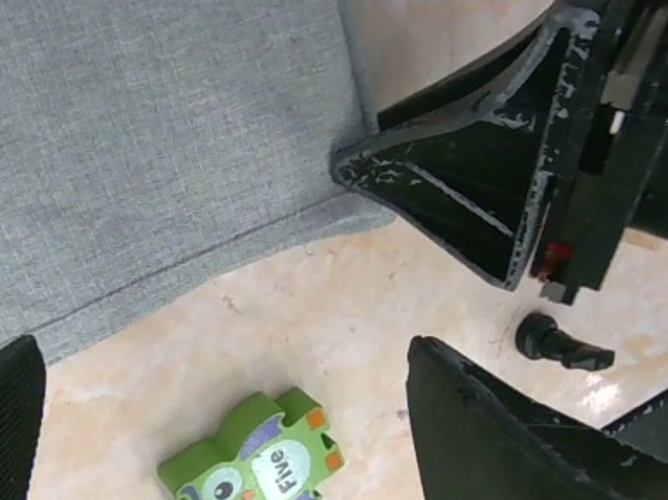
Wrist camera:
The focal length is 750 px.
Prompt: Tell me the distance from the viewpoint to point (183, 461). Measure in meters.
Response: Approximately 0.291 meters.

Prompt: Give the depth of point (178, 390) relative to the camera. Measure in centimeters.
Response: Its depth is about 28.8 centimeters.

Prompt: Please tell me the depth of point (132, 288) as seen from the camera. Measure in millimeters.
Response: It's 265 millimeters away.

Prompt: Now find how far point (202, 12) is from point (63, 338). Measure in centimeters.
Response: Roughly 12.4 centimeters in a straight line.

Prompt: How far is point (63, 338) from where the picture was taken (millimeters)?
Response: About 255 millimeters.

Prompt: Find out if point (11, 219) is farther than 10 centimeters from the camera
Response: yes

